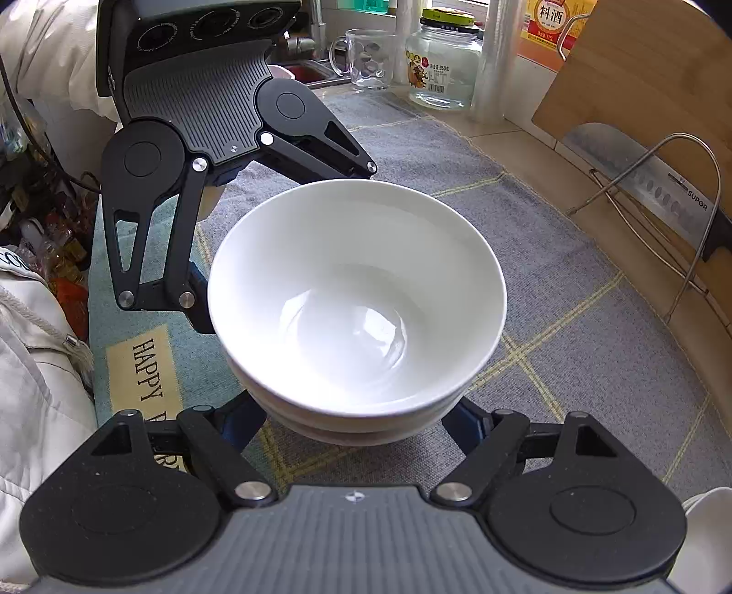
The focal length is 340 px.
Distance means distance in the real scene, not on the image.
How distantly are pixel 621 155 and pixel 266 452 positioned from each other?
363 mm

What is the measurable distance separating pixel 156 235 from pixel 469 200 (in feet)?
0.911

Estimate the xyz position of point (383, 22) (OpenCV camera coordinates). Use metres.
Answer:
(0.060, -0.604, 0.508)

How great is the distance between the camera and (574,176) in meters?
0.326

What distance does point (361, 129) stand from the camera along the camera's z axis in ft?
1.149

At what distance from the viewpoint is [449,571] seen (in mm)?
36

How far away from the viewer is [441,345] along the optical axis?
127 millimetres

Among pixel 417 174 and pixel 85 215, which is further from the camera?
pixel 85 215

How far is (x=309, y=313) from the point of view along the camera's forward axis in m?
0.145

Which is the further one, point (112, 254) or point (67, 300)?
point (67, 300)

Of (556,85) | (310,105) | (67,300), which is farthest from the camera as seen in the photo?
(67,300)

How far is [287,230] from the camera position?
0.136 metres

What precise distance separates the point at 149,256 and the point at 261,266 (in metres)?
0.176

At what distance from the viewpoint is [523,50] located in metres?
0.314

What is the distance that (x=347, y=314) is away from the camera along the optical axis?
148 millimetres

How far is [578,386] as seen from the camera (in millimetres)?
181

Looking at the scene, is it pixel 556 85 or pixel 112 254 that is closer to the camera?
pixel 112 254

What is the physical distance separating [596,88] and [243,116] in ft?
1.060

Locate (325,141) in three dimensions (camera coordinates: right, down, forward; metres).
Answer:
(-0.016, -0.096, 0.172)

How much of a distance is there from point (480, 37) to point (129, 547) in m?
0.555

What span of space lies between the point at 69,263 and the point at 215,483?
1.978m

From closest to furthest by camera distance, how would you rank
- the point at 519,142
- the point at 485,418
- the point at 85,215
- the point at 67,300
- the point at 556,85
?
the point at 485,418 < the point at 556,85 < the point at 519,142 < the point at 67,300 < the point at 85,215

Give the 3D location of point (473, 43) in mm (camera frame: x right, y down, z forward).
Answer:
(162, -367, 331)
